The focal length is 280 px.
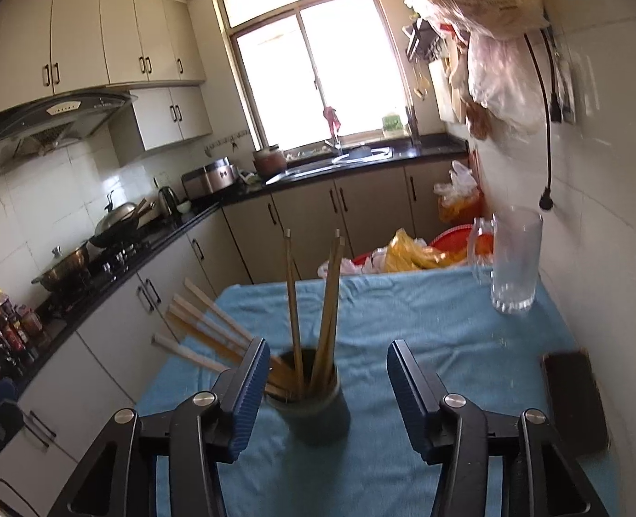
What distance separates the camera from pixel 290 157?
2025 mm

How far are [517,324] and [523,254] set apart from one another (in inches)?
4.26

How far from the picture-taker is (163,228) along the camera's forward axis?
1444mm

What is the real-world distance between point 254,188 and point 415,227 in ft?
3.208

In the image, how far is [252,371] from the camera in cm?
9.6

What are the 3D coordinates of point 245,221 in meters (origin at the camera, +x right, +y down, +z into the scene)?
(-0.443, -0.224, 1.678)

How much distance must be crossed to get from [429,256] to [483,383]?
60.2cm

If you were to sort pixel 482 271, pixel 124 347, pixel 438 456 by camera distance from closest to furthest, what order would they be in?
1. pixel 438 456
2. pixel 482 271
3. pixel 124 347

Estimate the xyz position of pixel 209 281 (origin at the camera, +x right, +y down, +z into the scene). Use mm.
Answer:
(-609, 123, 1501)

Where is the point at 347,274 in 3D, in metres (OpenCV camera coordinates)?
(0.100, 0.055, 0.948)

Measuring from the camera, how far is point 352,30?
1484 millimetres

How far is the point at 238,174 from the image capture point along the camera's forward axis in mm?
1969

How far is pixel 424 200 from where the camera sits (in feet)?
4.428

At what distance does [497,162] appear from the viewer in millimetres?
801

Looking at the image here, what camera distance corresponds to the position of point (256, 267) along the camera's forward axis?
1845 millimetres

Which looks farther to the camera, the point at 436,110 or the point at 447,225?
the point at 436,110

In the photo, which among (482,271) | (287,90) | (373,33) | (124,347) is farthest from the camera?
(287,90)

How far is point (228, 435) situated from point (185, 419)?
0.045 feet

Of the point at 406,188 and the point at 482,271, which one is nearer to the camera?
the point at 482,271

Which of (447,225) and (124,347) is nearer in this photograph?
(124,347)

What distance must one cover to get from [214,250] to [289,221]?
46.6 cm

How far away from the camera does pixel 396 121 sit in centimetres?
169.9

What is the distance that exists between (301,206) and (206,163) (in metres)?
1.139
